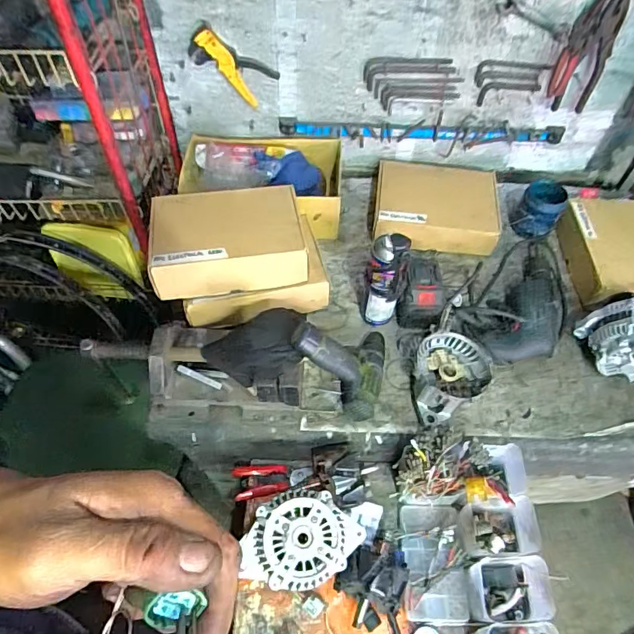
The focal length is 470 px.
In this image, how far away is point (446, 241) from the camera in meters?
1.051

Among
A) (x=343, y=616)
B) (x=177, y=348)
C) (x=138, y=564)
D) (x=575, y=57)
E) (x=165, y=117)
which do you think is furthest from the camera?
(x=165, y=117)

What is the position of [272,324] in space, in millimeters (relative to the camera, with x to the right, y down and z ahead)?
(-74, 17, 809)

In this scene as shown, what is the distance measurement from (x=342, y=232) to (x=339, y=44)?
37.4cm

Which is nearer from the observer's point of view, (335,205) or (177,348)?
(177,348)

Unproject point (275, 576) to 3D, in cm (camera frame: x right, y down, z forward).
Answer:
(-5.8, 36.4, 63.1)

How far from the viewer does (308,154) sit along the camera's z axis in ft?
3.789

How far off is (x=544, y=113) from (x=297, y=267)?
68.0 centimetres

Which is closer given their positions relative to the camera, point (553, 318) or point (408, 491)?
point (408, 491)

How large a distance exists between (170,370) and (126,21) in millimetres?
697

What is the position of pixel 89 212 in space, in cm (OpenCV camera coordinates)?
(-46.3, -20.8, 100.5)

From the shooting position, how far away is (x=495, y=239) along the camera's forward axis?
1027mm

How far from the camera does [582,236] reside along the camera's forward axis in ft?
3.416

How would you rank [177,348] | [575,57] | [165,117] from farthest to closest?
1. [165,117]
2. [575,57]
3. [177,348]

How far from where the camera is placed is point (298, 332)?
2.545 ft

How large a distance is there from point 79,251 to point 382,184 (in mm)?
720

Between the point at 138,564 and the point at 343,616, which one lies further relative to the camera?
the point at 343,616

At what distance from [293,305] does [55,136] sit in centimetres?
64.6

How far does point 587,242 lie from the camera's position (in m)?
1.033

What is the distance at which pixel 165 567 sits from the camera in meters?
0.186

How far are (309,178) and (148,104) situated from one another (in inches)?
16.46

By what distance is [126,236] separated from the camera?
112.7cm

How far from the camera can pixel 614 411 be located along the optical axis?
33.48 inches
